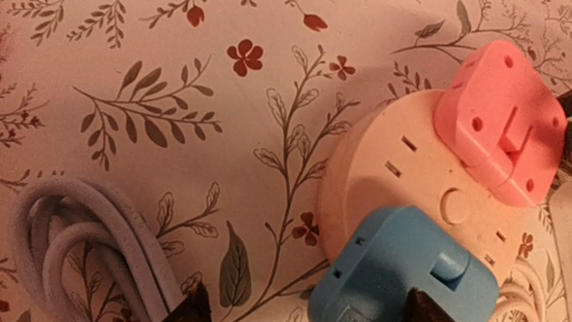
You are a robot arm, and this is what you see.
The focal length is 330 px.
1. Taking the blue plug near 402,297 as the fixed target, in which direction, right or left, must the pink plug near 504,121 travel within the frame?
left
2. As seen in the frame, on which horizontal side of the fingertips is the round cream socket?
right
3. Tell me whether the pink plug near 504,121 needs to go down or up in the image to reach the blue plug near 402,297.
down
4. To reach the blue plug near 402,297 in this image, which way should the round cream socket go vertically?
down
